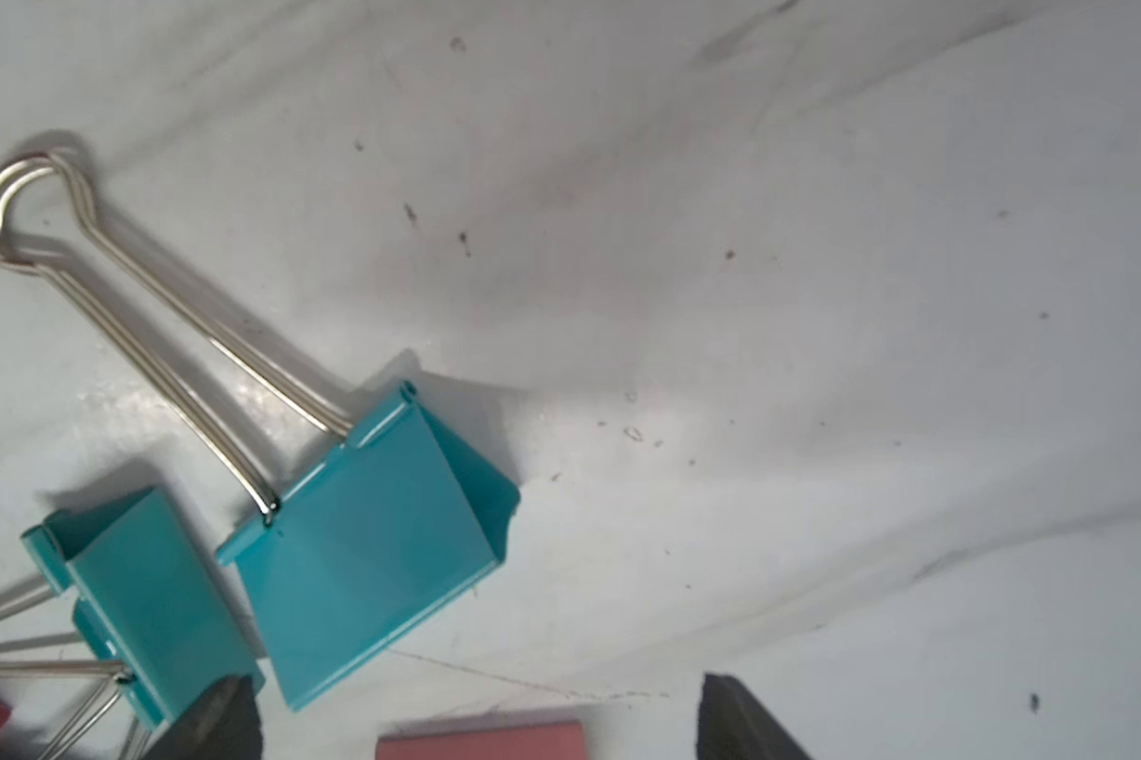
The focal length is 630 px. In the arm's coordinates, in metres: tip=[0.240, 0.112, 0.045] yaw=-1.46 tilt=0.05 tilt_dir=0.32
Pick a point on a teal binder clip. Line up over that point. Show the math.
Teal binder clip: at (379, 538)
Spot straight below the gripper: (483, 572)
Gap right in the image: about -0.017 m
Gap up in the image: about 0.017 m
Image right, in the arm's axes = (cos(yaw), sin(yaw)) = (cos(-1.46), sin(-1.46)) = (0.111, -0.994)
Image up, in the arm's axes = (-sin(yaw), cos(yaw)) = (0.994, 0.111)
Move = gap right * image right + gap up * image up = -0.017 * (0.111, -0.994) + 0.017 * (0.994, 0.111) = (0.015, 0.019) m
Target = tip + move = (0.240, 0.112) + (0.015, 0.019) = (0.255, 0.131) m
Length of the move = sqrt(0.015^2 + 0.019^2) = 0.024 m
Already lined up (within 0.02 m)? 0.024 >= 0.02, so no
